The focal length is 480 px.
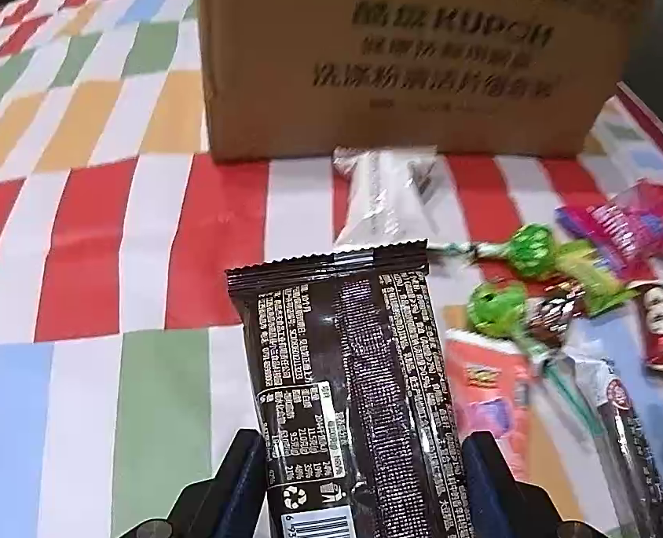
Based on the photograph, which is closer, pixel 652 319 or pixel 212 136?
pixel 652 319

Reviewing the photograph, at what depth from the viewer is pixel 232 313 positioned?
195 mm

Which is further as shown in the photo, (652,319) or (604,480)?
(652,319)

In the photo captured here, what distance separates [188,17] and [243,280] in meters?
0.371

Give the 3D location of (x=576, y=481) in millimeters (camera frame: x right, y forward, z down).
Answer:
(94, 156, 80)

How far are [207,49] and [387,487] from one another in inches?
7.52

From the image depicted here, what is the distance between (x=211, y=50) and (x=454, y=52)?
11.5cm

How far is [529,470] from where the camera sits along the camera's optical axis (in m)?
0.159

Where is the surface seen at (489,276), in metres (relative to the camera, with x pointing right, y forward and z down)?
(0.073, 0.218, 0.003)

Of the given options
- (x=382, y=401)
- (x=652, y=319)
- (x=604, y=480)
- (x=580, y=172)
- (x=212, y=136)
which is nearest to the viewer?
(x=382, y=401)

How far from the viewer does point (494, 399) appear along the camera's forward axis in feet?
0.544

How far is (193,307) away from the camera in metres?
0.196

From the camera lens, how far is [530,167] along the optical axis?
0.278 metres

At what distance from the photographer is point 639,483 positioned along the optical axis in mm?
141

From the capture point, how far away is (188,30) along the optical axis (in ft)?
1.239

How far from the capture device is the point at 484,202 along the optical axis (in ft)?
0.824

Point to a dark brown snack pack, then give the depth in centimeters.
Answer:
(354, 375), 12.2 centimeters

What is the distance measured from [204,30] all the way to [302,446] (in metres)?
0.176
